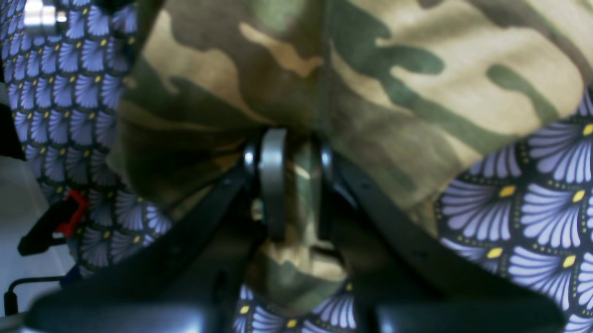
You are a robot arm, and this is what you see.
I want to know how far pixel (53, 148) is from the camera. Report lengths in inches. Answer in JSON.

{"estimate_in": 8.0}

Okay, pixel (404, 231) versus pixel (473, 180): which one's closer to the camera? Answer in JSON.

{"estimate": "pixel (404, 231)"}

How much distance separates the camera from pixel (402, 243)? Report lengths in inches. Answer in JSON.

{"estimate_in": 2.3}

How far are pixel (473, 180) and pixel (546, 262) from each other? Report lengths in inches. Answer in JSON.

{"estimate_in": 1.5}

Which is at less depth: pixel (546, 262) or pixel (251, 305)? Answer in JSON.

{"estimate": "pixel (546, 262)"}

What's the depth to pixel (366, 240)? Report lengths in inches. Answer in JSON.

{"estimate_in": 2.8}

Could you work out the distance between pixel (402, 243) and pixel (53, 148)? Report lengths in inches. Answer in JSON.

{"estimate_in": 10.6}

